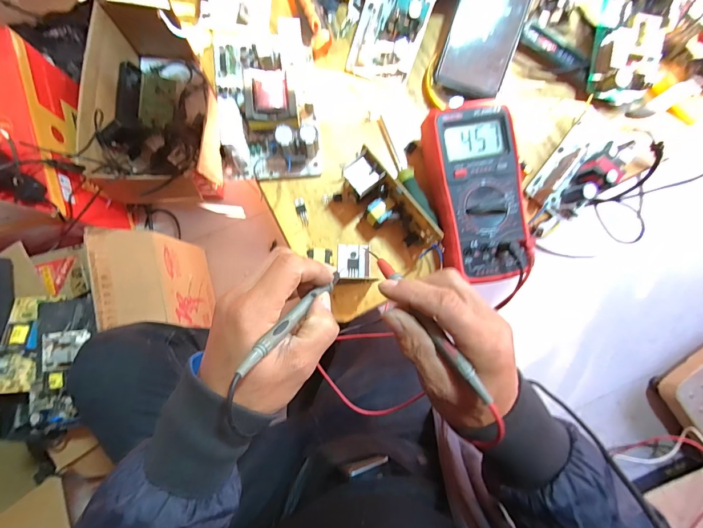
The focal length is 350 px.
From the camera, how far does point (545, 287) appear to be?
3.092 ft

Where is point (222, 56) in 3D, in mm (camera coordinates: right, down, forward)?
(-145, -234, 397)

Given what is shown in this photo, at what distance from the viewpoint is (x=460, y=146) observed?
36.0 centimetres

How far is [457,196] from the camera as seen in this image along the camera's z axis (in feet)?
1.173

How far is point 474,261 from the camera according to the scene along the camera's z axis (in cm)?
36.2

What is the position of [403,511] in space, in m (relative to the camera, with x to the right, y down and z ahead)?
(0.047, 0.224, 0.319)

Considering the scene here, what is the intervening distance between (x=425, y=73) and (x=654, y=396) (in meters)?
1.090

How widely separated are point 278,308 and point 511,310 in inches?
32.58

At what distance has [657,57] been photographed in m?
0.383

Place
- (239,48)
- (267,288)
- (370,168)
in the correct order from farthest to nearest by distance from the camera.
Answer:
(239,48), (370,168), (267,288)

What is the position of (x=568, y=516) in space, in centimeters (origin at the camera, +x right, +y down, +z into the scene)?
(15.7, 18.3, 25.5)

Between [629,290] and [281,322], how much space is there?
1093 millimetres

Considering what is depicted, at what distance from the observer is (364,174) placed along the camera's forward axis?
349mm

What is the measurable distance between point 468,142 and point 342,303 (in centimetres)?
21.3

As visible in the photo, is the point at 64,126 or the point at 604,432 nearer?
the point at 64,126

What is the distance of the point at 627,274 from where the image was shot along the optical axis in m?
0.969

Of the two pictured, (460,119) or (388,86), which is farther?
(388,86)

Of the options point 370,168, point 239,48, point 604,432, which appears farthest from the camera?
point 604,432

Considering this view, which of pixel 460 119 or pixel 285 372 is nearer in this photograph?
pixel 285 372

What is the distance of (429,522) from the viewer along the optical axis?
1.011 feet

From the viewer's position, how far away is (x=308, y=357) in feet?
0.791

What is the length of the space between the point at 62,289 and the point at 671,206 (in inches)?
59.69

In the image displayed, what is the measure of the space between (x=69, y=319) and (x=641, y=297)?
1301 millimetres
